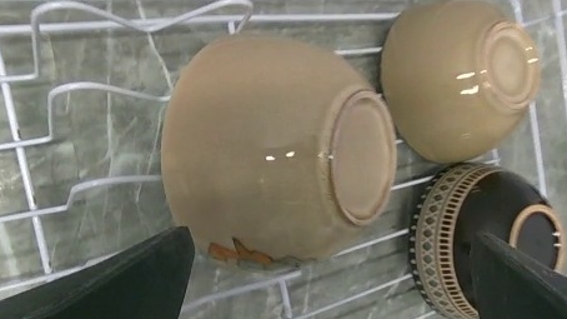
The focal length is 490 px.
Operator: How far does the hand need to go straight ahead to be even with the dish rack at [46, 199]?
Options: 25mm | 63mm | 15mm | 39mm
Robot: 63mm
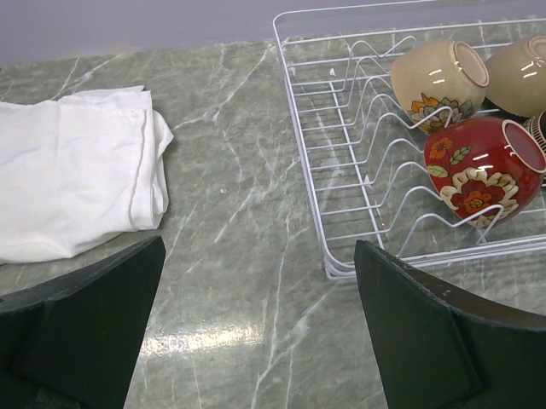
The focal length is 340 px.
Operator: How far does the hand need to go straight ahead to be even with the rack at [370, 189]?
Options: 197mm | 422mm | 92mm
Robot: 197mm
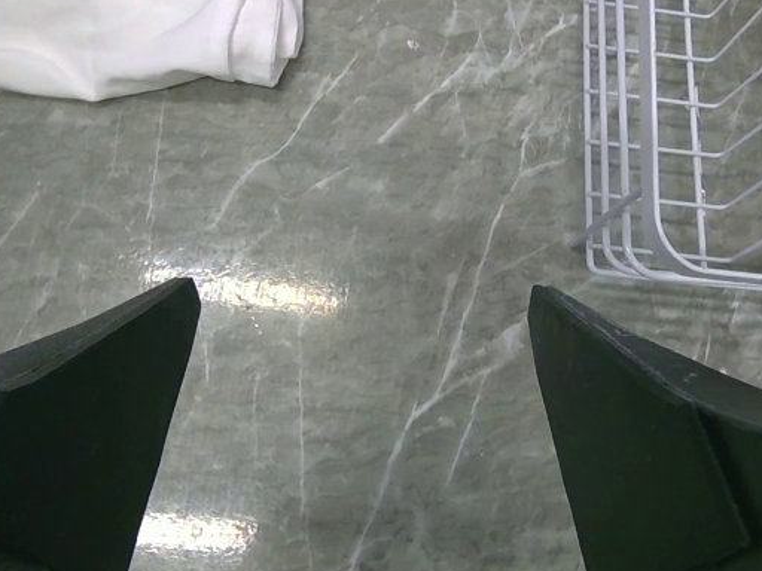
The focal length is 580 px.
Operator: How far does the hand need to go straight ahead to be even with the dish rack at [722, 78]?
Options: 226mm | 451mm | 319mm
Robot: 226mm
